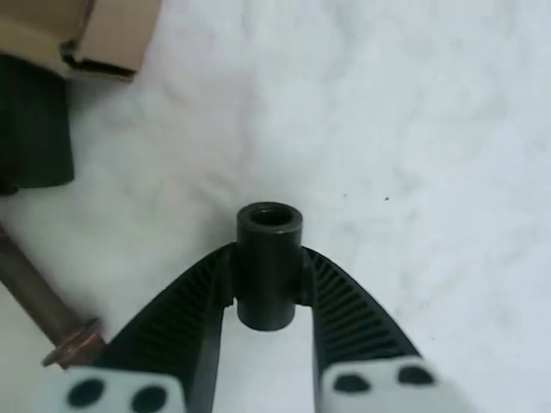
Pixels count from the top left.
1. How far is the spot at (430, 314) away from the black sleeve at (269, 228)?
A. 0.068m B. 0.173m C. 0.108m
A. 0.068m
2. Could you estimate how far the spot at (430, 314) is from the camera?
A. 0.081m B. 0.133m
B. 0.133m
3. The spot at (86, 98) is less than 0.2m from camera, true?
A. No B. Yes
B. Yes
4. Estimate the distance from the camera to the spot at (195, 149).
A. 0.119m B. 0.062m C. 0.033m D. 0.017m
A. 0.119m
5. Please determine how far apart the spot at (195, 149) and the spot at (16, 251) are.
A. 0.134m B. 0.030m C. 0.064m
C. 0.064m
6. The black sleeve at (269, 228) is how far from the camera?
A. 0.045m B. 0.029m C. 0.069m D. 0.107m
D. 0.107m
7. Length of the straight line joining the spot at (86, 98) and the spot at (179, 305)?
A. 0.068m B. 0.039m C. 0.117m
A. 0.068m
